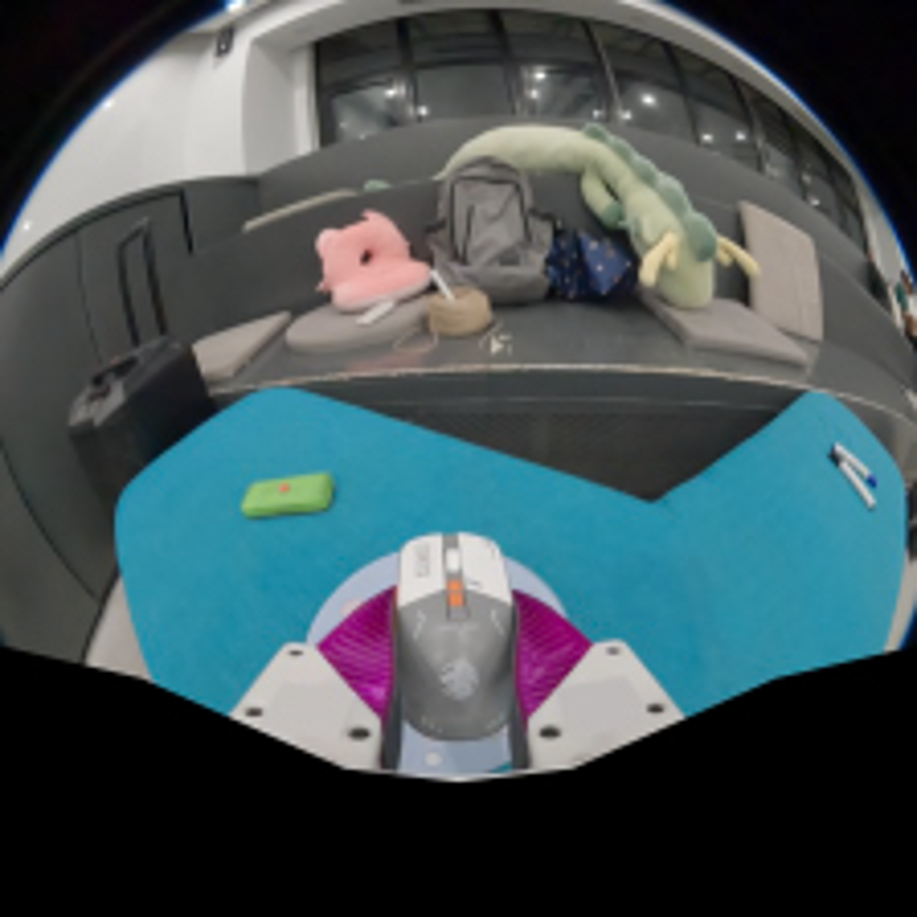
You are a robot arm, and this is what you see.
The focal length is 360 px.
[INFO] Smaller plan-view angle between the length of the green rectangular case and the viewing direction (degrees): 88
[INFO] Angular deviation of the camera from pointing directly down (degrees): 52
